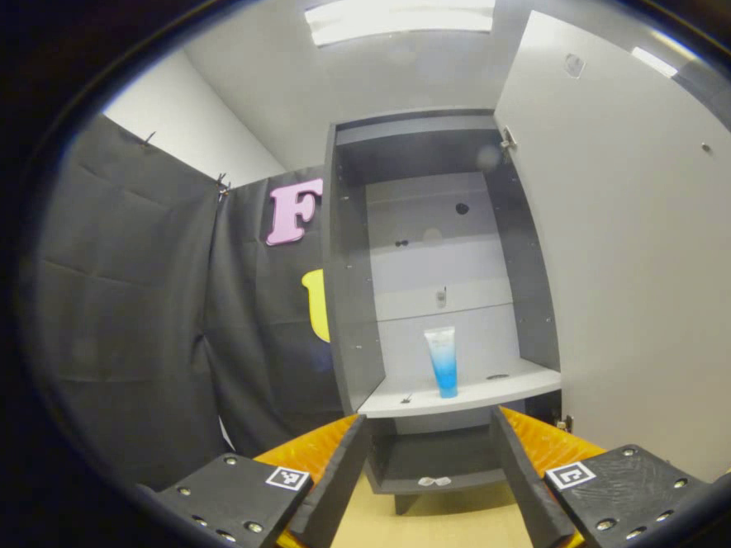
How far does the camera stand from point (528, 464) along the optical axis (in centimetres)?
6.3

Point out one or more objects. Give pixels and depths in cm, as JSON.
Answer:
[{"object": "light grey shelf", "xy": [470, 388], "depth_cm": 43.6}]

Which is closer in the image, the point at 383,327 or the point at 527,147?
the point at 527,147

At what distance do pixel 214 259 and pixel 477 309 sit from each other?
4.173 ft

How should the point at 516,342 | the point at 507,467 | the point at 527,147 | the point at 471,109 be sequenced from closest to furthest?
the point at 507,467
the point at 527,147
the point at 471,109
the point at 516,342

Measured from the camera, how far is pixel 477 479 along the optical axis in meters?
0.343

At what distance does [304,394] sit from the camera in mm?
1024

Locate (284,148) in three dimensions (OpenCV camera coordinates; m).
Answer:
(-1.080, -1.725, 2.806)

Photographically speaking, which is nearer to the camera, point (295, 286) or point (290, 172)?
point (295, 286)

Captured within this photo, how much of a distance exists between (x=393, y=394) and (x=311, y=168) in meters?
1.364

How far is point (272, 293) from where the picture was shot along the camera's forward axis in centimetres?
115.7

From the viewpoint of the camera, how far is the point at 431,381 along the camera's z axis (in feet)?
1.889

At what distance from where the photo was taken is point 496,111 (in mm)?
470

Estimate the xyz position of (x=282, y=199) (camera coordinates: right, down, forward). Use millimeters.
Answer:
(-462, -447, 1319)

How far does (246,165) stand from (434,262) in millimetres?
2517

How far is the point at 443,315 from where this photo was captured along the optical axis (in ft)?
2.309

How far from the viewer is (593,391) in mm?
234

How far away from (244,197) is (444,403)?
1490 mm
